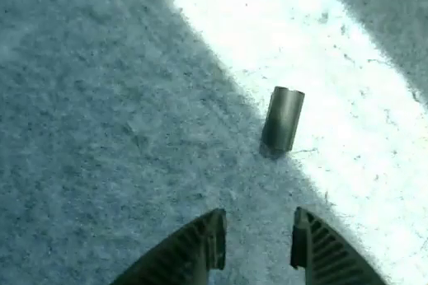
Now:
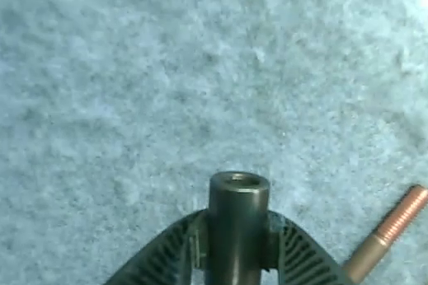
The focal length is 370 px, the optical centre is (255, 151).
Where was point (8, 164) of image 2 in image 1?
[60, 263]
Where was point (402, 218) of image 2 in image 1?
out of view
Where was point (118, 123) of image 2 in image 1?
[135, 235]
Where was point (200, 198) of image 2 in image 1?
hidden
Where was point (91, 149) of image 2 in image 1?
[116, 253]
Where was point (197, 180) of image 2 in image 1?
hidden
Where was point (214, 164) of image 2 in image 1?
hidden
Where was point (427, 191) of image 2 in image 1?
hidden
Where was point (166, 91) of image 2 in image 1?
[167, 214]
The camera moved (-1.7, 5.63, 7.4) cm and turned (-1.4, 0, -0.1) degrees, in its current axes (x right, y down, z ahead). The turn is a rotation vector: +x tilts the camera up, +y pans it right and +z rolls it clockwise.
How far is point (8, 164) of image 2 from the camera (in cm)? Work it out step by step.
Same point in image 1: (60, 263)
Lens distortion: small
Without the rotation = (60, 263) rotated by (1.4, 0, 0.1) degrees = (61, 253)
Disparity in y = 253 - 164 = 89 px
Pixels from centre = 253 - 151 = 102 px
Depth = (focal length * move down - pixels from centre * move ahead) / disparity = (370 * 5.63 - 102 * 7.4) / 89 = (2083.1 - 754.8) / 89 = 1328.3 / 89 = 14.9 cm
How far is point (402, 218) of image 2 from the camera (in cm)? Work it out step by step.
Same point in image 1: out of view, so can't triangulate
Depth ≈ 15.7 cm
